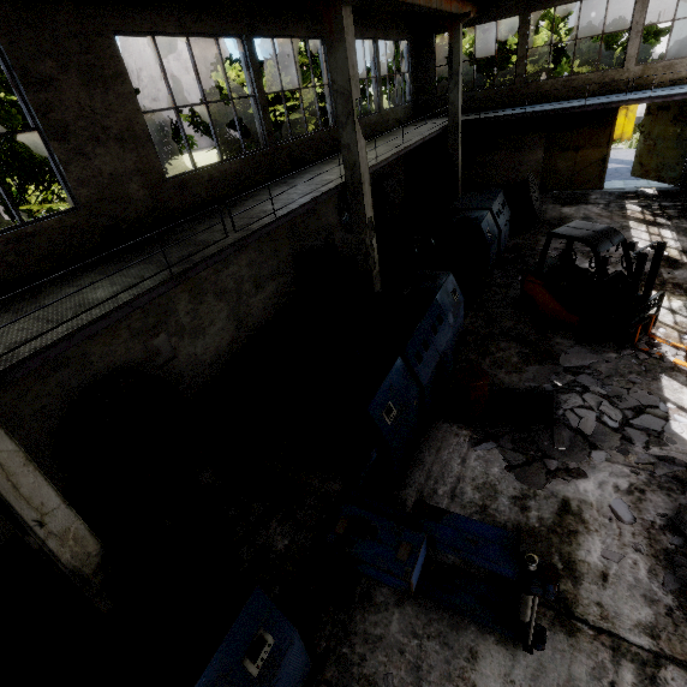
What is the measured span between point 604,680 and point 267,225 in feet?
26.6

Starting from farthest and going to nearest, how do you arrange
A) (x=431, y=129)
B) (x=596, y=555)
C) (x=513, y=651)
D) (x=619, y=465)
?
(x=431, y=129) → (x=619, y=465) → (x=596, y=555) → (x=513, y=651)

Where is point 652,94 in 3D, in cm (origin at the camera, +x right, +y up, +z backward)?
(1165, 946, -1447)

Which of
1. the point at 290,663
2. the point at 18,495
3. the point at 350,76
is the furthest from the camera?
the point at 350,76

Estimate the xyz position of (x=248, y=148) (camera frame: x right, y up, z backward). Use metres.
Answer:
(-5.44, 11.10, -21.13)

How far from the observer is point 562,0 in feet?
50.5

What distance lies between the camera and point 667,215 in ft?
49.1

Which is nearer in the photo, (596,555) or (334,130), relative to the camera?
(596,555)

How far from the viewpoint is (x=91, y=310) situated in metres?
5.09

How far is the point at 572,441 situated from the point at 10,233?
1012 centimetres

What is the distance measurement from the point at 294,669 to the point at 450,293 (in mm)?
7617

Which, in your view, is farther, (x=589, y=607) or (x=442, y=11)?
(x=442, y=11)

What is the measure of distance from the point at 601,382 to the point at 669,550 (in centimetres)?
354

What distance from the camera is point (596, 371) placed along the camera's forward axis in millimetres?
8562

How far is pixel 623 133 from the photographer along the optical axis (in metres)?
27.5

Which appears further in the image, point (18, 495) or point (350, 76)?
point (350, 76)

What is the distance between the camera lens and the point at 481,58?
57.9 feet

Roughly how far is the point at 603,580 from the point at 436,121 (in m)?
18.8

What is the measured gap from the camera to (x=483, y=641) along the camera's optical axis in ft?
16.3

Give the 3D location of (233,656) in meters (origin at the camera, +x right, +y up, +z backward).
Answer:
(-1.08, -3.02, -3.84)

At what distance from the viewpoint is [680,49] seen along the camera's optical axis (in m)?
79.2

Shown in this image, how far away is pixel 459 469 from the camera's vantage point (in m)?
7.04

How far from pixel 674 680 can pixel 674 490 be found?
8.79 feet
